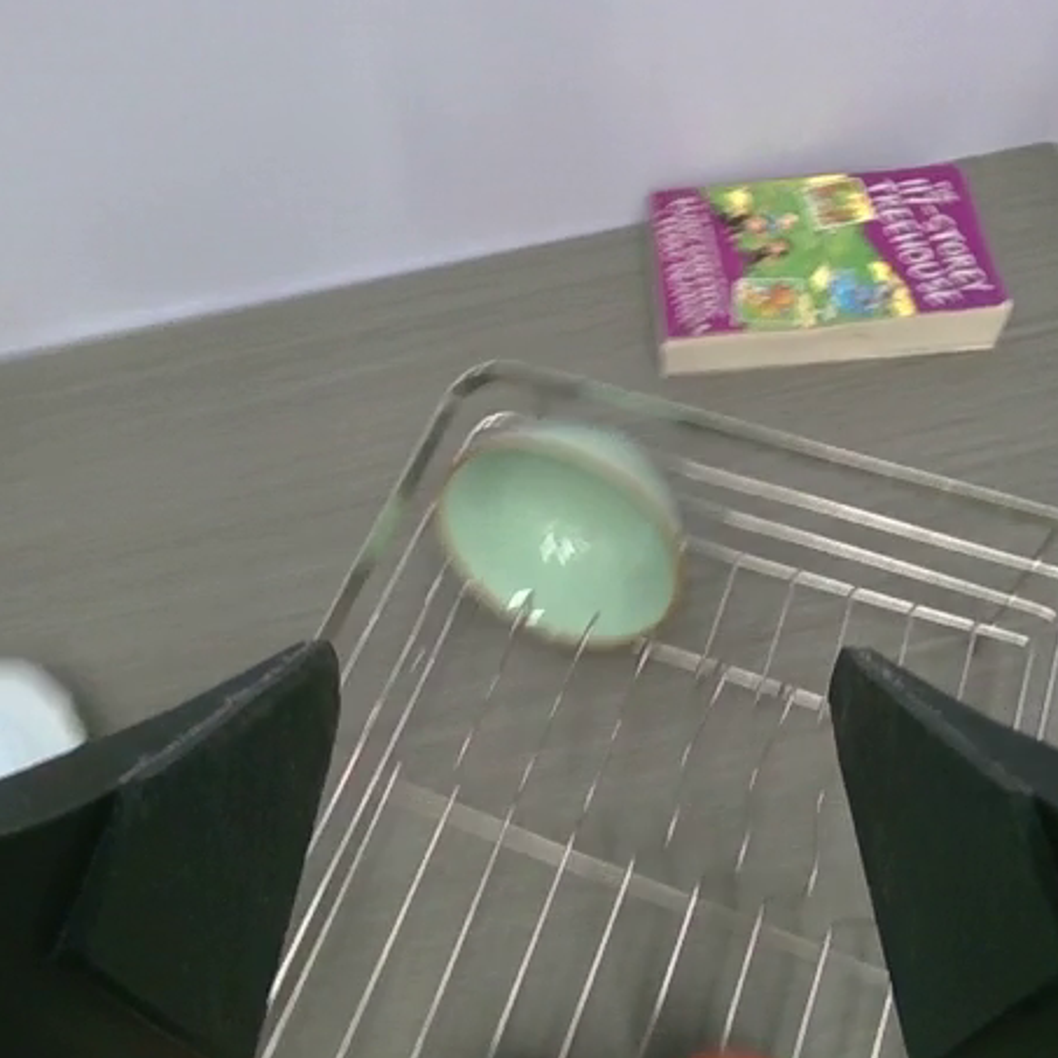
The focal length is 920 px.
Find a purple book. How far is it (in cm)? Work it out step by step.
Pixel: (869, 262)
Opposite edges: (656, 282), (989, 254)
Span in the image = √((989 - 656)² + (282 - 254)²) = 334 px
Actual span ≈ 19.7 cm
Distance = focal length × actual span / span in the image = 920 × 19.7 / 334 = 54.3 cm
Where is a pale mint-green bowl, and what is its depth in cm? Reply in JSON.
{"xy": [559, 524], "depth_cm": 42.7}
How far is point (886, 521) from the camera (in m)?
0.497
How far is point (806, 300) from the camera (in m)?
0.534
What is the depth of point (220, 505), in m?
0.539
